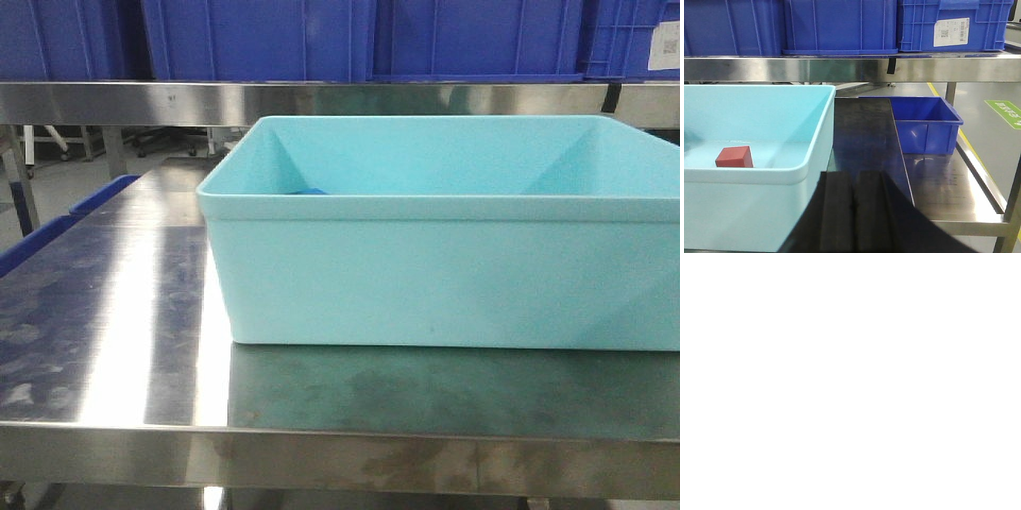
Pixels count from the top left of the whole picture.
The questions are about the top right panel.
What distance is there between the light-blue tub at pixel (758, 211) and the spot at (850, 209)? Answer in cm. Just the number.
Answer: 16.8
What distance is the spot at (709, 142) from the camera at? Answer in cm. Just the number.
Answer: 45.4
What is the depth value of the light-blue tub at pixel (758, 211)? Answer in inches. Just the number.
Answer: 9.0
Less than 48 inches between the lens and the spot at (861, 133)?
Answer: yes
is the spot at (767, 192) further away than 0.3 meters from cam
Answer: no
